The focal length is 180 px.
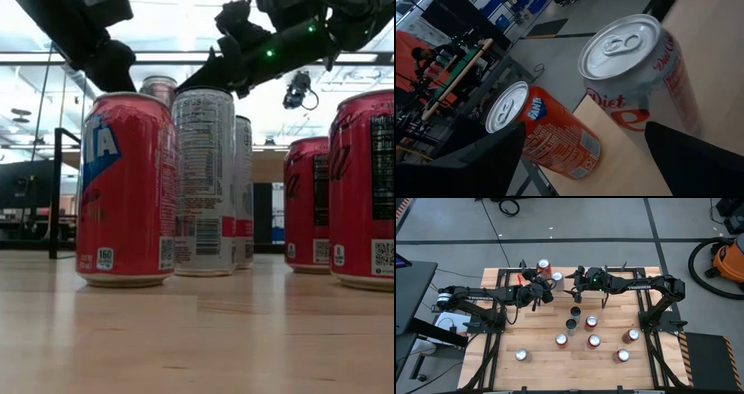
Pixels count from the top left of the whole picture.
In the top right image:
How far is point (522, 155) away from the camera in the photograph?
0.524 ft

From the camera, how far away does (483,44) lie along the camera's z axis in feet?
7.202

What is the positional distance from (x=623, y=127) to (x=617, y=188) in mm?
85

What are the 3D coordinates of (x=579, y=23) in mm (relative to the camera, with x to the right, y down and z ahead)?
(119, -1114, 2553)

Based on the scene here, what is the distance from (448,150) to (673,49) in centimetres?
222.9

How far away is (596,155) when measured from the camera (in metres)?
0.197

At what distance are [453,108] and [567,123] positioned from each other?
2.645 meters

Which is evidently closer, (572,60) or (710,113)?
(710,113)

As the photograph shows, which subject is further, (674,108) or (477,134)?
(477,134)

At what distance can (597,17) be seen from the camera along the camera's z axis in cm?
230.4

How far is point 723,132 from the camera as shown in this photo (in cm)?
15.1

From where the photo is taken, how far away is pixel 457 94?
7.831ft

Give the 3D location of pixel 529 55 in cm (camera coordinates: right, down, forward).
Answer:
(-75.0, -79.9, 315.7)

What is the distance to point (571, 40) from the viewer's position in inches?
97.37

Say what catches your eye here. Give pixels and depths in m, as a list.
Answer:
- silver can (641, 82): 0.096 m

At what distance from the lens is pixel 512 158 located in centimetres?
8.7

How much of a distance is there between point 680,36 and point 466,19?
392.7 centimetres

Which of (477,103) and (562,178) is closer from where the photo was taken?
(562,178)
